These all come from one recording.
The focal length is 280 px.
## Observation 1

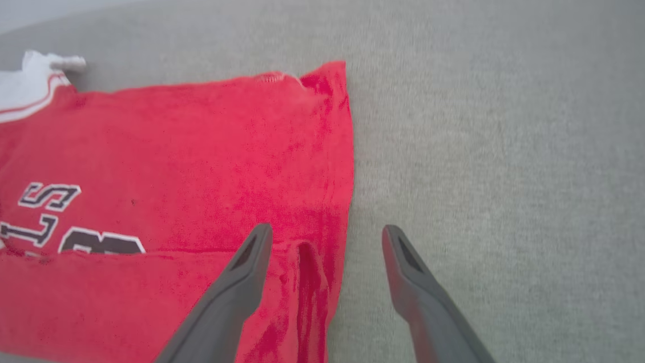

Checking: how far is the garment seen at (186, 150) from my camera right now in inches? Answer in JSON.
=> {"answer_in": 8.6}
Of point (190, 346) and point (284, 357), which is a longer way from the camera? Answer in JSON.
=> {"answer": "point (284, 357)"}
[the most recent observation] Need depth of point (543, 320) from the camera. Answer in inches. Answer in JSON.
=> {"answer_in": 5.8}
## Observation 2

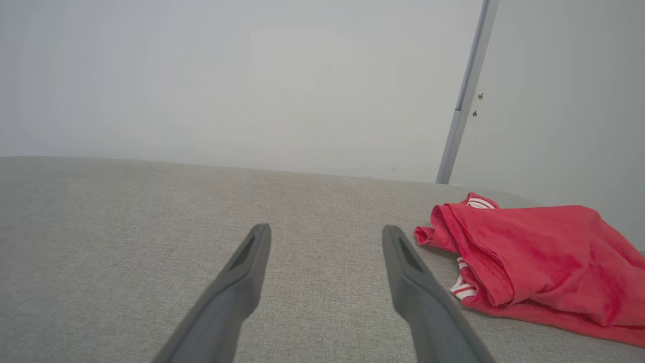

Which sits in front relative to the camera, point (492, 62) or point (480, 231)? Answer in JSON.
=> {"answer": "point (480, 231)"}
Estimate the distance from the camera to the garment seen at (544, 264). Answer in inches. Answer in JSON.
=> {"answer_in": 9.4}
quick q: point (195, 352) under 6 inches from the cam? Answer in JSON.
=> {"answer": true}
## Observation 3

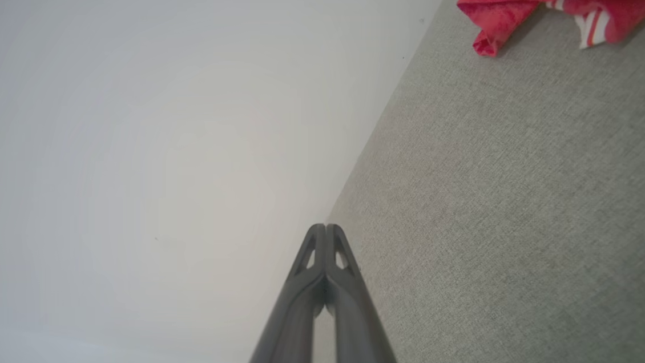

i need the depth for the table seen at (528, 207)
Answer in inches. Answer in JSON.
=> {"answer_in": 5.9}
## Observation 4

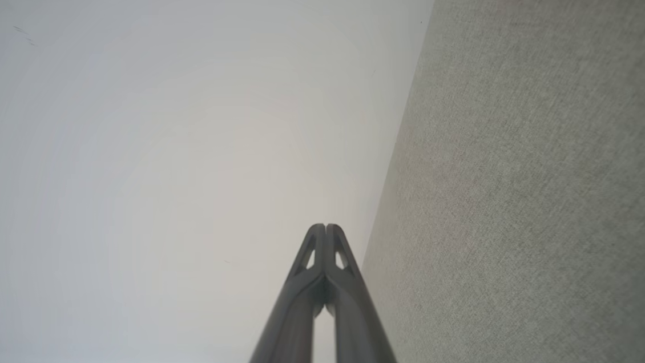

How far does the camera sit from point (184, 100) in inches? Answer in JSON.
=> {"answer_in": 19.8}
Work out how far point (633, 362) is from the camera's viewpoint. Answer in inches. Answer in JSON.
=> {"answer_in": 4.0}
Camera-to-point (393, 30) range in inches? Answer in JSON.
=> {"answer_in": 19.3}
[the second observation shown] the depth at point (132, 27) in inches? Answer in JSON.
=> {"answer_in": 20.8}
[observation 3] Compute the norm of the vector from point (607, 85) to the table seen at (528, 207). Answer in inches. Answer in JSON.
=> {"answer_in": 2.7}
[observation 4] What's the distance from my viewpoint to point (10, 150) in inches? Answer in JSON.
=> {"answer_in": 19.2}
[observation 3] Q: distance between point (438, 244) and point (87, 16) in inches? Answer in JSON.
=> {"answer_in": 22.5}
